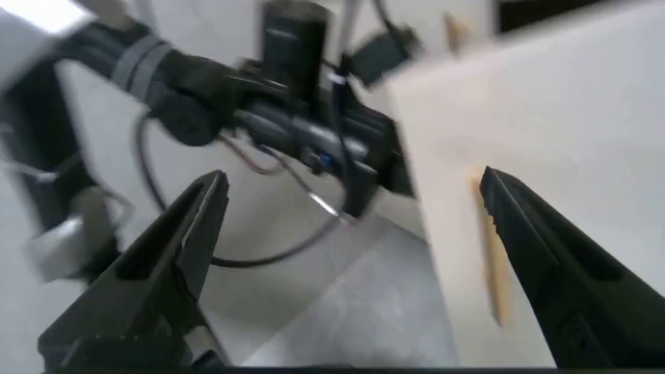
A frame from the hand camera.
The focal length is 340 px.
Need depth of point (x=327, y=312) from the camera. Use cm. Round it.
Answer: ~104 cm.
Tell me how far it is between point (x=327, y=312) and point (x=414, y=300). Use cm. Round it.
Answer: ~27 cm.
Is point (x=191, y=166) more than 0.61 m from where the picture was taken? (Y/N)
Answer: Y.
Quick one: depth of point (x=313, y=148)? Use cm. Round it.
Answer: ~28 cm.
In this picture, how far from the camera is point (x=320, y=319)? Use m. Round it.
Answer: ~1.04 m.
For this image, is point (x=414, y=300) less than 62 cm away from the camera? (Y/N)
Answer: N.
